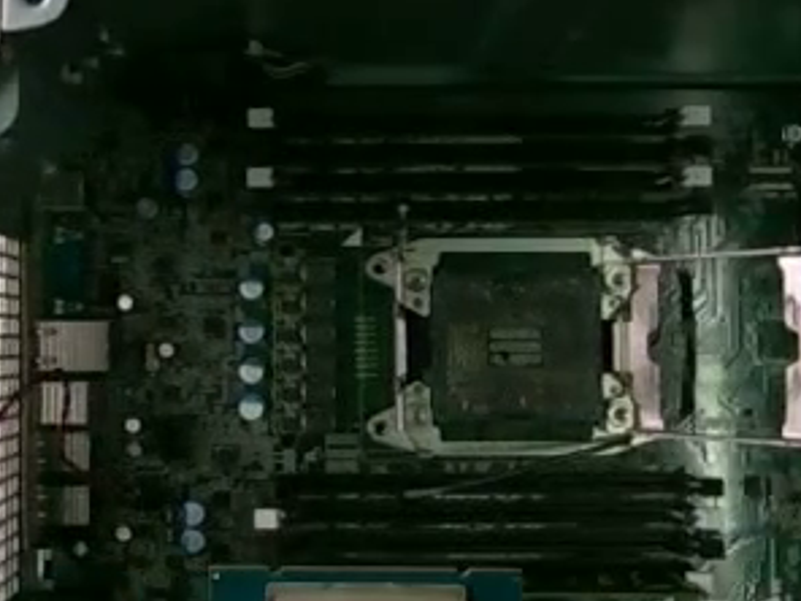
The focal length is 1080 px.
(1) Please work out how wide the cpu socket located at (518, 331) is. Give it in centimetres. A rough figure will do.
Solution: It's about 9 cm across.
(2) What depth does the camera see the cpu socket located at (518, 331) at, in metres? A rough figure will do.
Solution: Looks like 0.37 m.
